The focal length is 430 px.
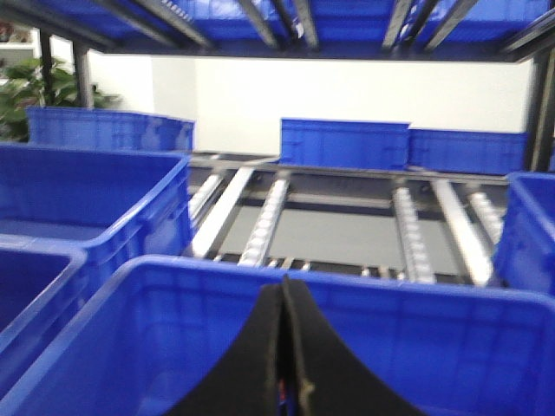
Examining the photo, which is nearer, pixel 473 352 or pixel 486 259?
pixel 473 352

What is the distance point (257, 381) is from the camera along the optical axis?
70 millimetres

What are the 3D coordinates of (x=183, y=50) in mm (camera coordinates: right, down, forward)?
(-447, -722, 2102)

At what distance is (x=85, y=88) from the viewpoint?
206.0 cm

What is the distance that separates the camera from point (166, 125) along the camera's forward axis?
1803 millimetres

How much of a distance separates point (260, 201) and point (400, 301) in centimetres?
72.5

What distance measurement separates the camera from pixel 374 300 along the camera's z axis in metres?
0.424

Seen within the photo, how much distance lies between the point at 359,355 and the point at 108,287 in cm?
26.6

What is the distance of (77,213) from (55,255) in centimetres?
41.1

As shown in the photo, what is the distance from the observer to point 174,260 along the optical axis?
1.496 ft

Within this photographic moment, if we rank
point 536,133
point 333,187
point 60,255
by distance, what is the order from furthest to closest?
1. point 536,133
2. point 333,187
3. point 60,255

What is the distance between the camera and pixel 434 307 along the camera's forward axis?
0.417m

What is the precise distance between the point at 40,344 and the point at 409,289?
1.125 ft

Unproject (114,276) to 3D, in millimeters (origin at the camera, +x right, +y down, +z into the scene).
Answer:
(-161, 78, 432)

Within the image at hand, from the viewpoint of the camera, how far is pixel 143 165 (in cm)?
77.9

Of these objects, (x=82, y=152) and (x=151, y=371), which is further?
(x=82, y=152)

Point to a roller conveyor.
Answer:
(347, 233)

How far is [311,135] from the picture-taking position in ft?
4.851
